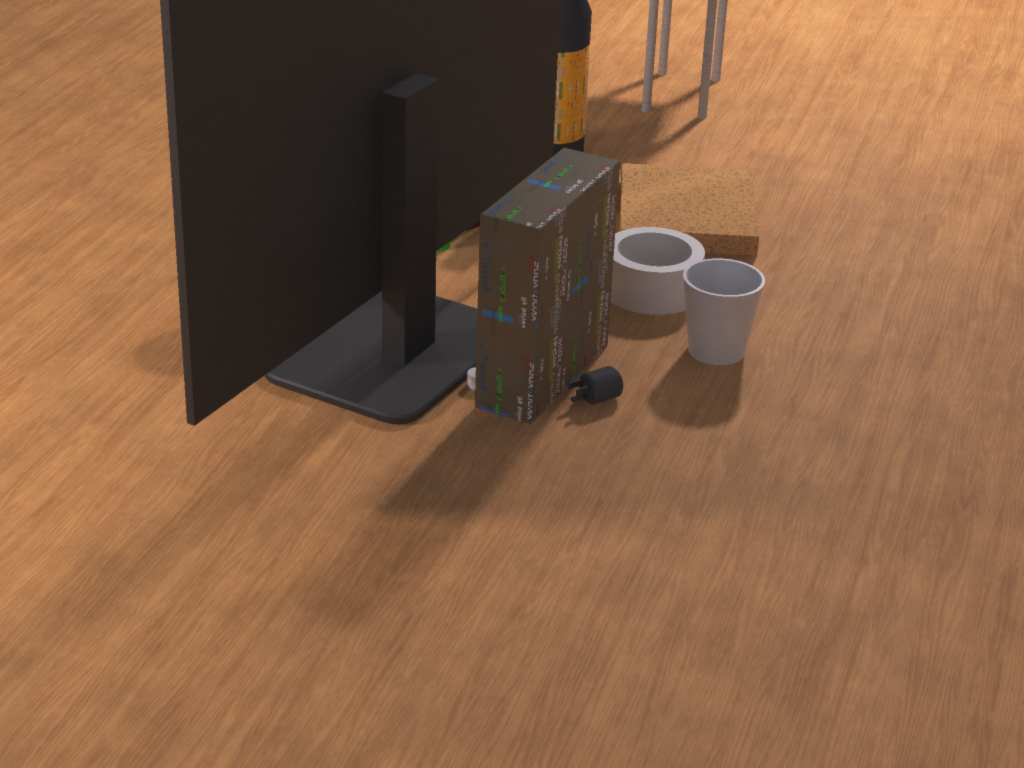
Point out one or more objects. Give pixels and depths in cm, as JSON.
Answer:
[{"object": "cup", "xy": [720, 308], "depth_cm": 179.2}, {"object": "box", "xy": [545, 283], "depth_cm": 167.2}]

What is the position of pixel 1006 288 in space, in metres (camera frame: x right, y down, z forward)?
(0.518, -0.100, 1.992)

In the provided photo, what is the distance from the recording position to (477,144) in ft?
6.080

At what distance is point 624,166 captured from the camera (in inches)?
85.33

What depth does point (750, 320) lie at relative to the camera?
1815 millimetres

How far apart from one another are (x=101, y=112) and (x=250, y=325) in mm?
823

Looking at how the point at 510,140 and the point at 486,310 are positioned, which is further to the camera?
the point at 510,140

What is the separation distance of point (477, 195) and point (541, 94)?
0.141m

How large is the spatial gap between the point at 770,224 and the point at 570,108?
0.264 meters

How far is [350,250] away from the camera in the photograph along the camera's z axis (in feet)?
5.568

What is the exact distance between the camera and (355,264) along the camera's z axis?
1.712 metres

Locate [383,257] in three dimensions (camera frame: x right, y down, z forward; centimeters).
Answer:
(-11.8, -11.6, 174.7)

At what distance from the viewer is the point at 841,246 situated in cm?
206.4

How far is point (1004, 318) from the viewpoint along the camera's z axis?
1935mm

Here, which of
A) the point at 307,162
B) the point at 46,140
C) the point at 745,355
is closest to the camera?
the point at 307,162

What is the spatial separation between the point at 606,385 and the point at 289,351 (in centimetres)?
29.8

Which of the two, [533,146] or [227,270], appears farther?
[533,146]

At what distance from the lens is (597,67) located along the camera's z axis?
249.1cm
